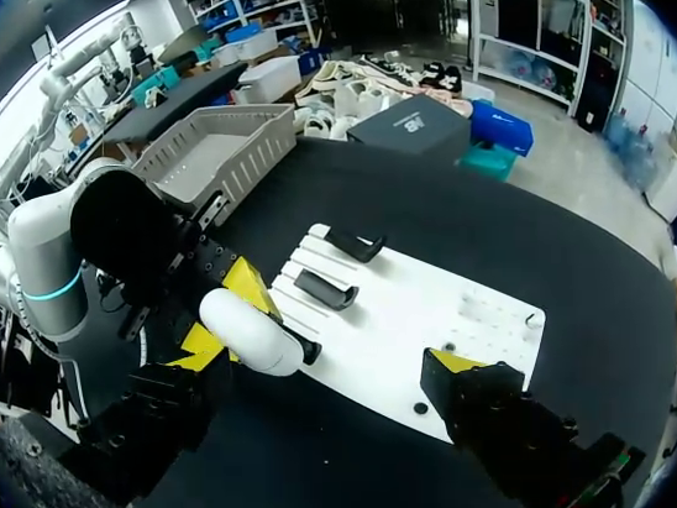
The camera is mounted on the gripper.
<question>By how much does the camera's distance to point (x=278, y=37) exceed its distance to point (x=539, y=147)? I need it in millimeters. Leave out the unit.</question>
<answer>1148</answer>
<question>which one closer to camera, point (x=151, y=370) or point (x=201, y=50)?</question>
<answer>point (x=151, y=370)</answer>
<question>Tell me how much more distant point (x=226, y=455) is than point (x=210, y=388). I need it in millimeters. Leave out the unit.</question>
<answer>123</answer>
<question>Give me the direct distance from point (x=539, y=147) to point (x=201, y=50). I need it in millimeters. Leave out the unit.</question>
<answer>3750</answer>
